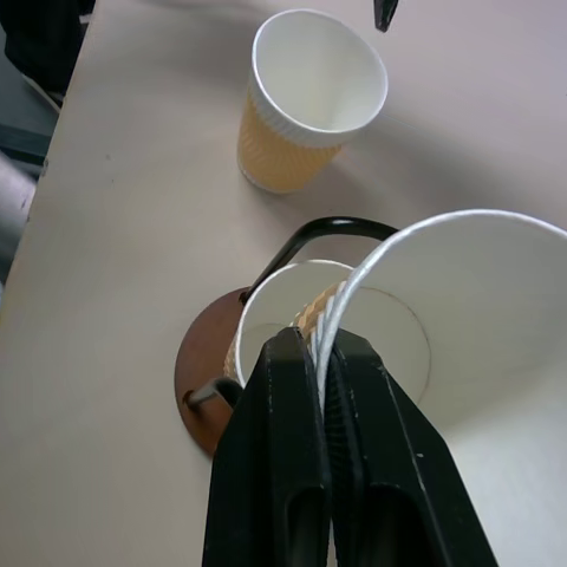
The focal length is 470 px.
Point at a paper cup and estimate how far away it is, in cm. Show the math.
Position in the image: (317, 85)
Edges: (238, 151), (356, 33)
Apparent span = sqrt((356 - 238)^2 + (151 - 33)^2) = 167 px
True span ≈ 9.4 cm
Depth = focal length * true span / apparent span = 470 * 9.4 / 167 = 26.5 cm
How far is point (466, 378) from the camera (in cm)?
13.7
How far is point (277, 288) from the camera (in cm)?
18.6
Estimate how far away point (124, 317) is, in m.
0.260
